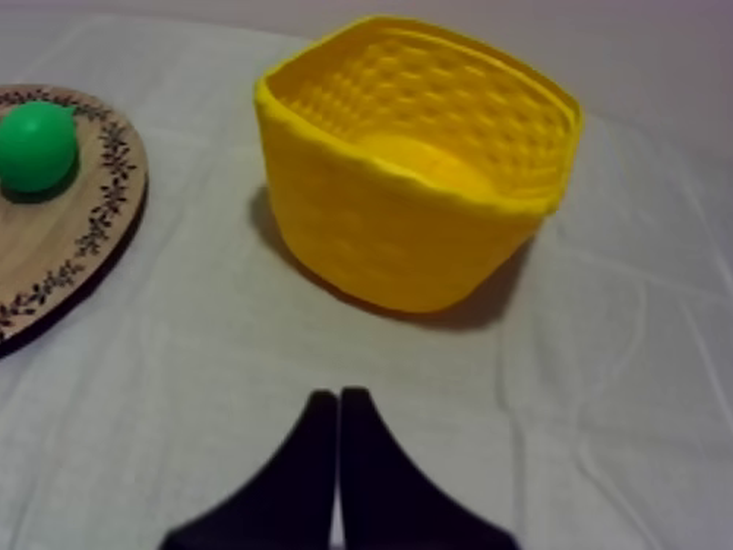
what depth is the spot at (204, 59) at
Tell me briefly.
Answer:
In this image, the depth of the spot at (204, 59) is roughly 52.2 centimetres.
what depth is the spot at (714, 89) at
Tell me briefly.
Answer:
In this image, the depth of the spot at (714, 89) is roughly 58.2 centimetres.
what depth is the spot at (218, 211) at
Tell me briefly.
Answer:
In this image, the depth of the spot at (218, 211) is roughly 37.7 centimetres.
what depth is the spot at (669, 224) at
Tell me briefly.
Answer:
In this image, the depth of the spot at (669, 224) is roughly 49.3 centimetres.
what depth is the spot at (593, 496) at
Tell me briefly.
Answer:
In this image, the depth of the spot at (593, 496) is roughly 28.2 centimetres.
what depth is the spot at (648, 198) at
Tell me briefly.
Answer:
In this image, the depth of the spot at (648, 198) is roughly 51.7 centimetres.
